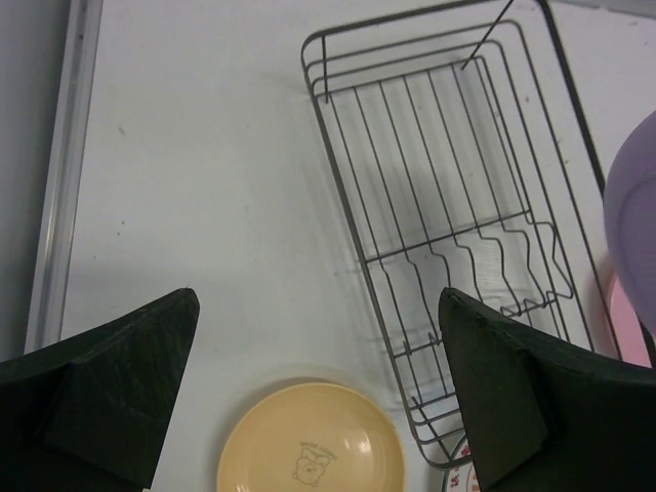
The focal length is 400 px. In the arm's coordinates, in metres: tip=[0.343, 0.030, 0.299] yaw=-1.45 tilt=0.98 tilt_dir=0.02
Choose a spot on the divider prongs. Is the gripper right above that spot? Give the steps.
Divider prongs: pixel (502, 258)
Spot straight below the gripper: (289, 289)
Offset right in the picture ≈ 0.253 m
Offset up in the picture ≈ 0.034 m
Picture right, in the arm's axes = (cos(yaw), sin(yaw)) = (cos(-1.45), sin(-1.45)) = (0.121, -0.993)
Picture up, in the arm's axes = (-sin(yaw), cos(yaw)) = (0.993, 0.121)
Move = offset right × picture right + offset up × picture up = 0.253 × (0.121, -0.993) + 0.034 × (0.993, 0.121) = (0.064, -0.247) m
Goal = tip + move = (0.343, 0.030) + (0.064, -0.247) = (0.407, -0.217) m
Length of the move = √(0.064² + (-0.247)²) = 0.255 m
Lined up (within 0.02 m)? 0.255 ≥ 0.02, so no
